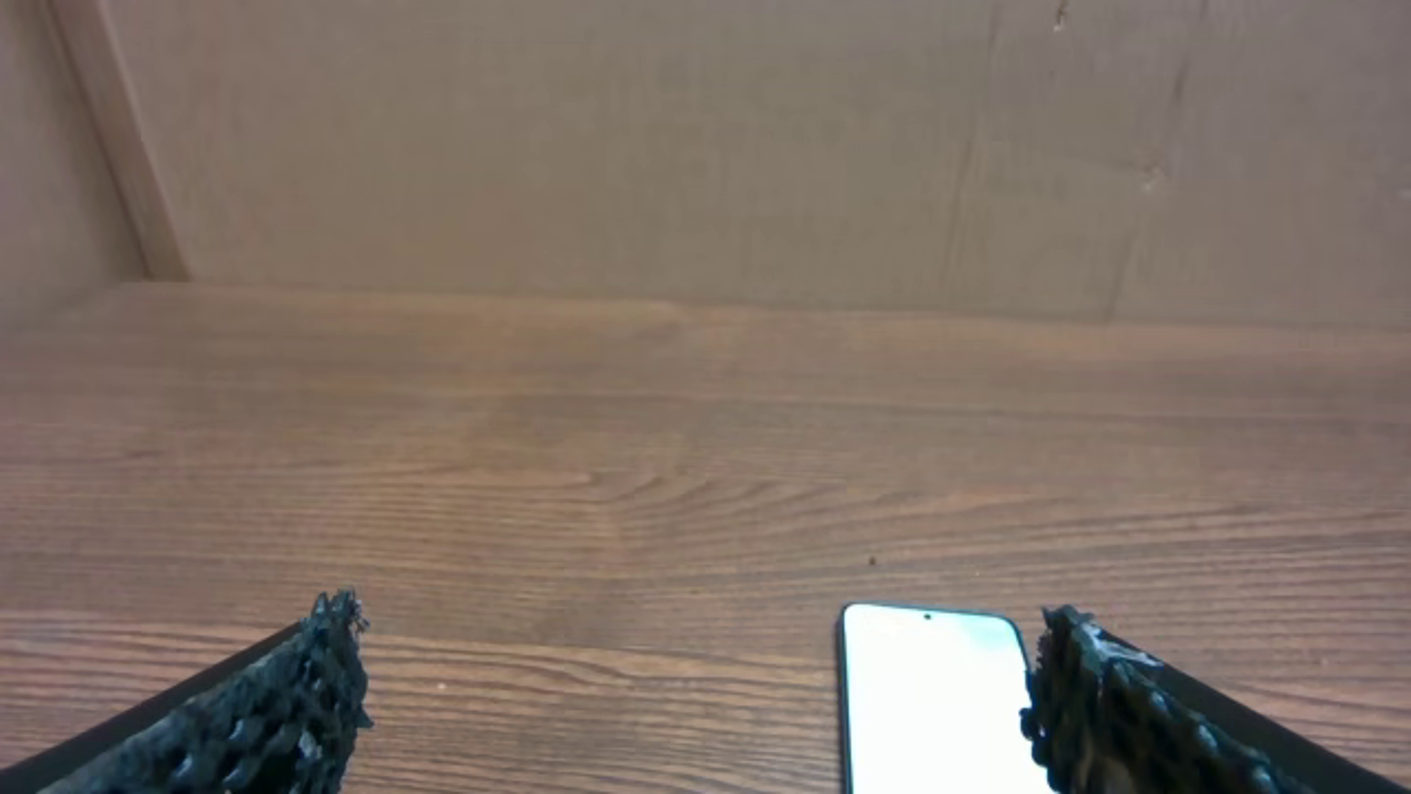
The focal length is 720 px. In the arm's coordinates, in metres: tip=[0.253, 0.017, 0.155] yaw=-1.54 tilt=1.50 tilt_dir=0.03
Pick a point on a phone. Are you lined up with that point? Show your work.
Phone: at (933, 662)
Where the gripper would land, going straight down: below the image
Error right in the image ≈ 0.099 m
Error up in the image ≈ 0.135 m
Image right, in the arm's axes = (cos(yaw), sin(yaw)) = (cos(-1.54), sin(-1.54)) = (0.031, -1.000)
Image up, in the arm's axes = (-sin(yaw), cos(yaw)) = (1.000, 0.031)
Move = error right × image right + error up × image up = 0.099 × (0.031, -1.000) + 0.135 × (1.000, 0.031) = (0.138, -0.095) m
Target = tip + move = (0.253, 0.017) + (0.138, -0.095) = (0.391, -0.078) m
Length of the move = √(0.138² + (-0.095)²) = 0.168 m
Lined up (within 0.02 m)? 0.168 ≥ 0.02, so no
